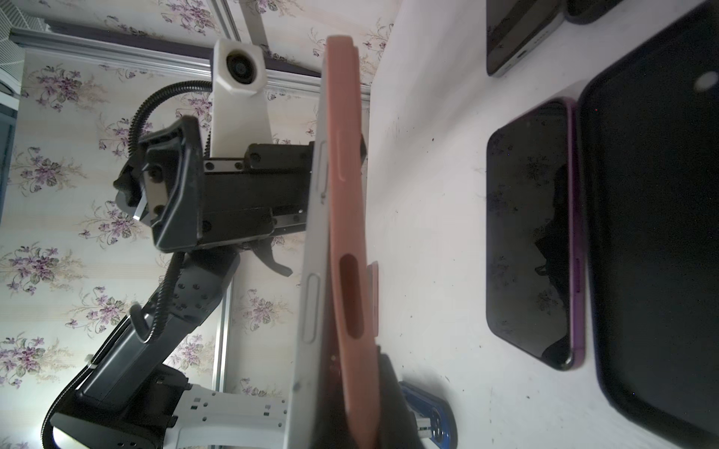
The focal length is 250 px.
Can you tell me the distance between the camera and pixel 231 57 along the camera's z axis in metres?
0.193

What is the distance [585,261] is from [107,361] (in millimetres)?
454

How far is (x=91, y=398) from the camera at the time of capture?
0.297 meters

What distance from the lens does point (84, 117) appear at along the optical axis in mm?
694

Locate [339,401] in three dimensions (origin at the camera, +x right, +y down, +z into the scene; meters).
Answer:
(-0.007, 0.045, 0.068)

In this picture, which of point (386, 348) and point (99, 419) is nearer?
point (99, 419)

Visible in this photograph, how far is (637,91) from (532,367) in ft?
0.505

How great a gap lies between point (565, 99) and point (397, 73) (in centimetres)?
42.0

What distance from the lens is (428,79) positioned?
0.354m

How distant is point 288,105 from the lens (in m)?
0.802

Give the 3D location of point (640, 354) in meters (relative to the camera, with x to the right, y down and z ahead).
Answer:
(0.118, 0.053, 0.108)

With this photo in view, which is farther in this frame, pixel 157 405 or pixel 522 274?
pixel 157 405

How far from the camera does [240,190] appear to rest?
0.619 ft

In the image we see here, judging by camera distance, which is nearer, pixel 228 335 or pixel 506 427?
pixel 506 427

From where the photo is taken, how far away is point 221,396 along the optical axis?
0.396m

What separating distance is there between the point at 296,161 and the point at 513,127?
16.7 centimetres

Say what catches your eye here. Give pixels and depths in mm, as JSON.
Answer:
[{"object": "purple-edged phone", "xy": [533, 233], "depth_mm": 161}, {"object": "black case", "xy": [661, 233], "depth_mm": 103}]

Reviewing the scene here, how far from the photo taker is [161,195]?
0.151m
